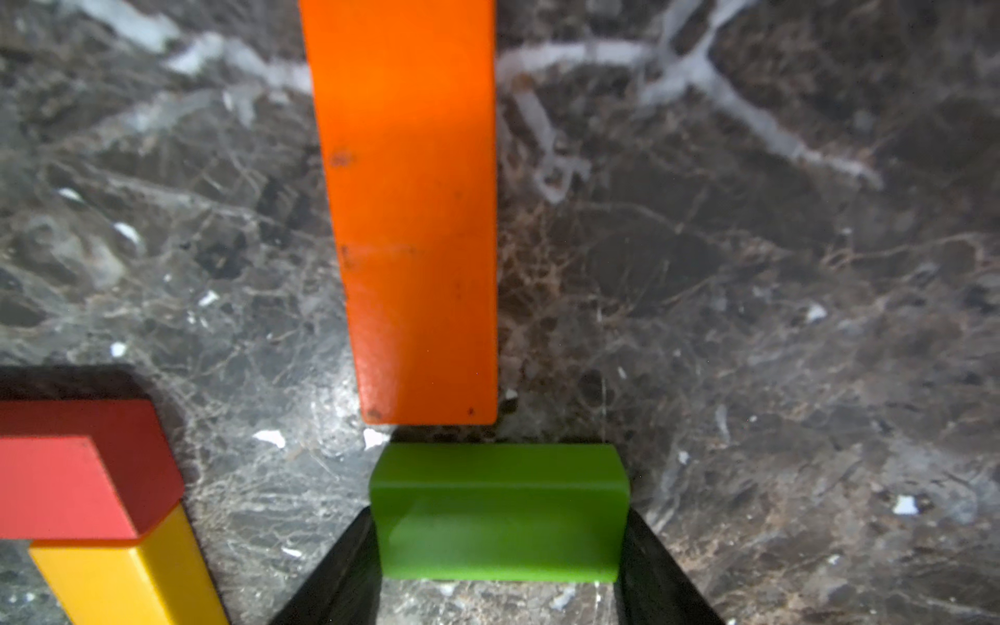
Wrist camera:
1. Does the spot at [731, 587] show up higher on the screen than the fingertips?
no
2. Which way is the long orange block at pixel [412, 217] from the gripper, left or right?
left
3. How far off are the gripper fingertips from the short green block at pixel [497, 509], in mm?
16
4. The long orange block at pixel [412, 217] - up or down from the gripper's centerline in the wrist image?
up
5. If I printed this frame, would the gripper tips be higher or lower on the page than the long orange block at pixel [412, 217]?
lower
